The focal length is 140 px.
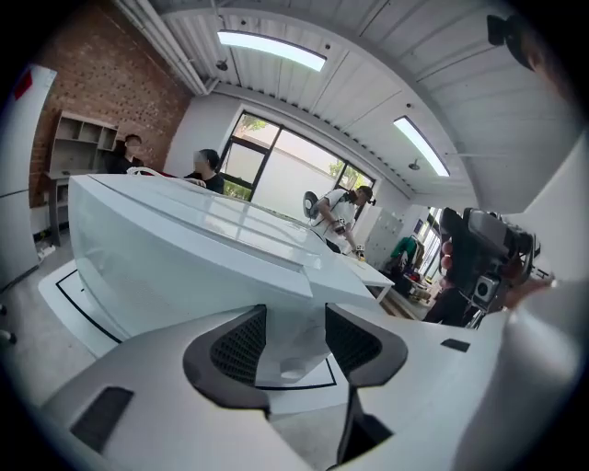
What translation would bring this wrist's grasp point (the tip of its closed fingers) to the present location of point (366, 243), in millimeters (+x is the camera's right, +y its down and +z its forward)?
(1622, 69, 2835)

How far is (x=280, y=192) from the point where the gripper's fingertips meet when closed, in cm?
319.1

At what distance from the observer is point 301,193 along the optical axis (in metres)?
3.166

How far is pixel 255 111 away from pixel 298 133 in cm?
106.0

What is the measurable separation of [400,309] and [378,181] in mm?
3113

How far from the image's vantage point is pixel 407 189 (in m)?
3.075

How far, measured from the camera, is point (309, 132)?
2500 millimetres

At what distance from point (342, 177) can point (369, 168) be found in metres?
0.672

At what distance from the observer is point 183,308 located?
0.258 feet

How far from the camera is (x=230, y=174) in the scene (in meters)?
2.789

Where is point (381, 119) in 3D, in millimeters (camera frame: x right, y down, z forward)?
(1357, -1868, 1567)

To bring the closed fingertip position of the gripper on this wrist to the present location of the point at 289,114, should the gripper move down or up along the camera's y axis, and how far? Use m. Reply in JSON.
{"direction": "up", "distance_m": 2.505}

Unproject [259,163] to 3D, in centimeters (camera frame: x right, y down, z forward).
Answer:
(-76.9, -165.3, 280.6)

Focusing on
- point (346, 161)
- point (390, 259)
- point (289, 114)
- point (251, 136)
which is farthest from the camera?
point (390, 259)

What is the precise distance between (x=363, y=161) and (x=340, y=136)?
2.598 ft

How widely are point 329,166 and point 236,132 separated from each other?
2230mm

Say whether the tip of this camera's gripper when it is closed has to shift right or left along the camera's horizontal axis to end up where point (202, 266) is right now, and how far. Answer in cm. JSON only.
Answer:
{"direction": "left", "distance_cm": 6.3}

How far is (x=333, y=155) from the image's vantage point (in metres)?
2.929

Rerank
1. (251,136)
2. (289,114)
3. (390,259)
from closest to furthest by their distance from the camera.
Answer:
(289,114) → (251,136) → (390,259)

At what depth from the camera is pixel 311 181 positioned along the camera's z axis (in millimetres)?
3107

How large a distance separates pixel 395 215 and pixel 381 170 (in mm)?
1128

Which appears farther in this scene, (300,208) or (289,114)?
(300,208)

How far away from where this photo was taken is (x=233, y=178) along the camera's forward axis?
9.244ft

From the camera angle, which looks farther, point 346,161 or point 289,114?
point 346,161

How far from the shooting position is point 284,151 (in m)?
2.795

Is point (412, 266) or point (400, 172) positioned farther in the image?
point (412, 266)

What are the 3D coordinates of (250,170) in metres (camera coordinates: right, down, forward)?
(-0.977, -1.497, 2.830)
